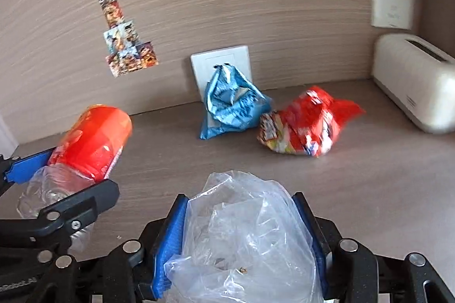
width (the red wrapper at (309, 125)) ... 68mm.
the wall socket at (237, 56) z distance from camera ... 344mm.
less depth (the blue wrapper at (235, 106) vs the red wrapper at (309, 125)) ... The red wrapper.
